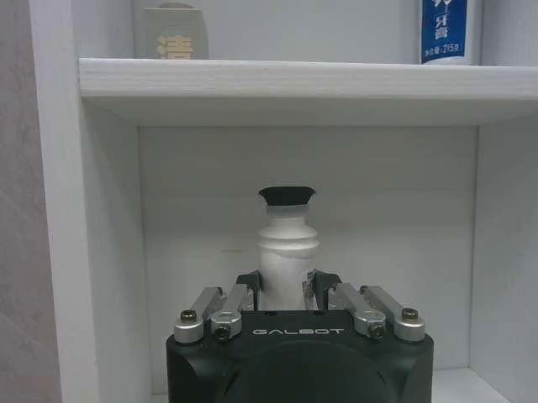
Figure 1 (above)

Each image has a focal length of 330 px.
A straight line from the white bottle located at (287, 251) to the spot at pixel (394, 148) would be 4.8 inches long.
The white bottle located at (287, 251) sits 7.7 inches from the camera.
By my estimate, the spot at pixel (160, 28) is 7.1 inches from the camera.
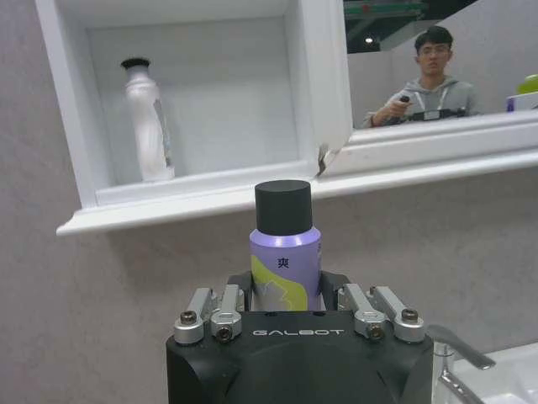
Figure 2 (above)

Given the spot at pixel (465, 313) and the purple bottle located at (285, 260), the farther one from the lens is the spot at pixel (465, 313).
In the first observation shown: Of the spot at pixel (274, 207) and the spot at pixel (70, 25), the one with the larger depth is the spot at pixel (274, 207).
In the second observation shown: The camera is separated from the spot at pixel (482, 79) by 17.5 inches.
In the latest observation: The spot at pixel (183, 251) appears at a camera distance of 19.4 inches.
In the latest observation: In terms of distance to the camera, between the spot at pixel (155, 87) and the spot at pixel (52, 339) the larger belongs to the spot at pixel (52, 339).
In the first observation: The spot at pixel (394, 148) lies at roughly 9.8 inches from the camera.
